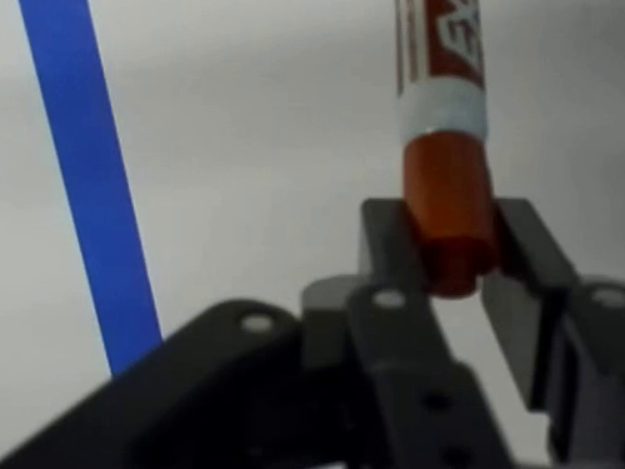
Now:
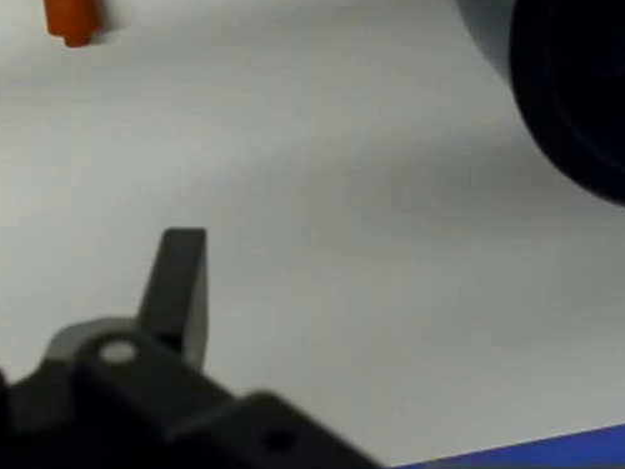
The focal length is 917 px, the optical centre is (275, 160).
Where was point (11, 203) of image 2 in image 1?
[306, 245]
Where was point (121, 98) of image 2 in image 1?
hidden
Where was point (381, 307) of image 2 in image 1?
out of view
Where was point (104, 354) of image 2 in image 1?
on the gripper
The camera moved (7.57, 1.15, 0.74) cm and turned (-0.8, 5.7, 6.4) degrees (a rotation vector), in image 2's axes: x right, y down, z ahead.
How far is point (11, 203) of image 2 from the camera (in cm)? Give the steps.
Same point in image 1: (306, 245)
Lens distortion: small
With the camera's turn undone = (306, 245) rotated by (0.8, -5.7, -6.4) degrees = (223, 233)
Disparity in x = 223 - 11 = 212 px
Pixels from centre = 223 - 275 = -52 px
Depth = (focal length * move right - pixels from centre * move ahead) / disparity = (917 * 7.57 - (-52) * 0.74) / 212 = (6941.69 - (-38.48)) / 212 = 6980.17 / 212 = 32.9 cm
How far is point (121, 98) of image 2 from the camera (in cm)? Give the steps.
Same point in image 1: hidden, so can't triangulate
Depth ~ 31.5 cm
